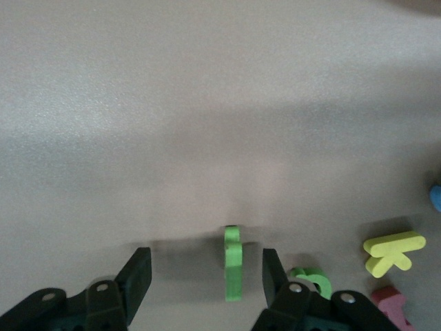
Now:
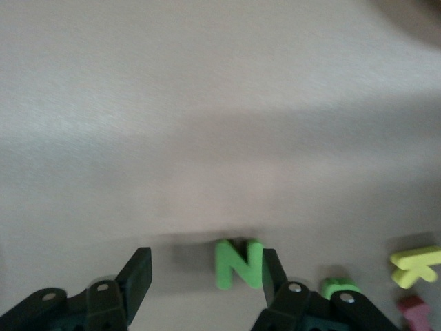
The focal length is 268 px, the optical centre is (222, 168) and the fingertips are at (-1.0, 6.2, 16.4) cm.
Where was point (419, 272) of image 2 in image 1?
[393, 260]
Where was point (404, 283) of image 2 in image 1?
[377, 272]
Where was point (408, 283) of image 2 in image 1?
[381, 271]
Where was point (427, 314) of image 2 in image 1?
[403, 305]
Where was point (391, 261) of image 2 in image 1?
[364, 248]
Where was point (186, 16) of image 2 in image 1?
out of view
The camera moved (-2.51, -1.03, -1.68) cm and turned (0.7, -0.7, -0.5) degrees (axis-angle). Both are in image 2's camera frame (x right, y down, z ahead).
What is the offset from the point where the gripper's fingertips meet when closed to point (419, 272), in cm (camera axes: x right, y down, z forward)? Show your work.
Same point in image 1: (393, 260)
Lens distortion: small
Without the rotation = (393, 260) rotated by (-0.7, 0.7, 0.5) degrees = (398, 266)
Parallax in x = 398 - 419 = -21 px
Pixels from centre = 398 - 222 = 176 px
Depth = (focal length × move right - pixels from centre × move ahead) / parallax = (268 × (-2.51) - 176 × (-1.68)) / (-21) = (-672.68 - (-295.68)) / (-21) = -377 / (-21) = 18.0 cm
Right of the camera ≈ 13.4 cm
Down from the camera ≈ 7.1 cm
Offset = (right, down, depth) - fingertips = (13.4, 7.1, 18.0) - (-1.0, 6.2, 16.4) = (14.4, 0.9, 1.6) cm
Between the fingers? no
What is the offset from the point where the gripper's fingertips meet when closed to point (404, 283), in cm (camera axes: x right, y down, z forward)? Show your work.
Same point in image 1: (377, 272)
Lens distortion: small
Without the rotation = (377, 272) rotated by (-0.7, 0.7, 0.5) degrees = (381, 278)
Parallax in x = 381 - 404 = -23 px
Pixels from centre = 381 - 222 = 159 px
Depth = (focal length × move right - pixels from centre × move ahead) / parallax = (268 × (-2.51) - 159 × (-1.68)) / (-23) = (-672.68 - (-267.12)) / (-23) = -405.56 / (-23) = 17.6 cm
Right of the camera ≈ 12.1 cm
Down from the camera ≈ 7.7 cm
Offset = (right, down, depth) - fingertips = (12.1, 7.7, 17.6) - (-1.0, 6.2, 16.4) = (13.1, 1.5, 1.2) cm
Between the fingers? no
